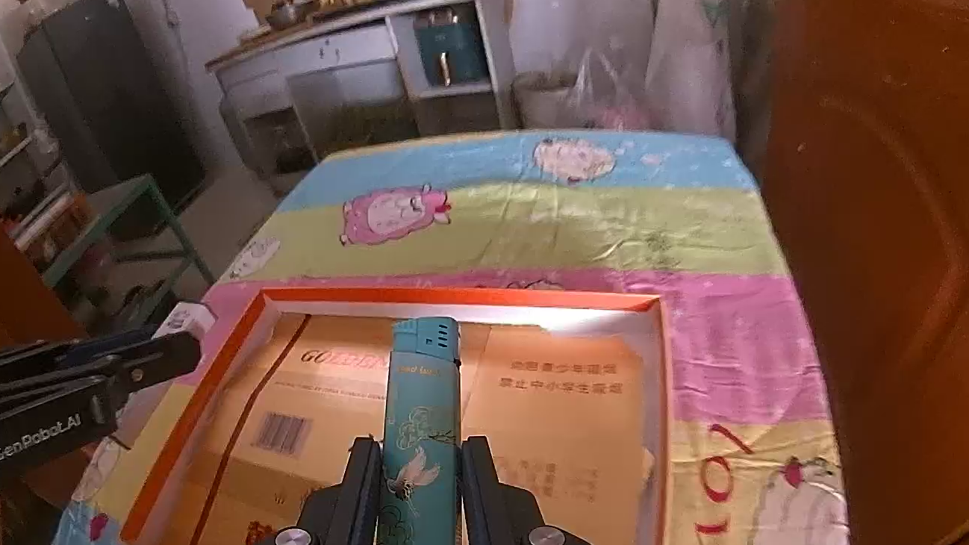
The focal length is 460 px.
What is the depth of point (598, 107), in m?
1.05
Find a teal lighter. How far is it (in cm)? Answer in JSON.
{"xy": [422, 438], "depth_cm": 12.7}
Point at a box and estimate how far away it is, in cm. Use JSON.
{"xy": [563, 374], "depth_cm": 26.8}
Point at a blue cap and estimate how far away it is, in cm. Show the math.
Location: (430, 337)
Endpoints: (393, 338), (458, 341)
Span in pixels = √((458 − 393)² + (341 − 338)²) = 65 px
Physical span ≈ 2.1 cm
Distance = focal length × physical span / span in pixels = 460 × 2.1 / 65 = 14.9 cm
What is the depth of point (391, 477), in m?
0.12
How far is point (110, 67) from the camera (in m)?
1.76
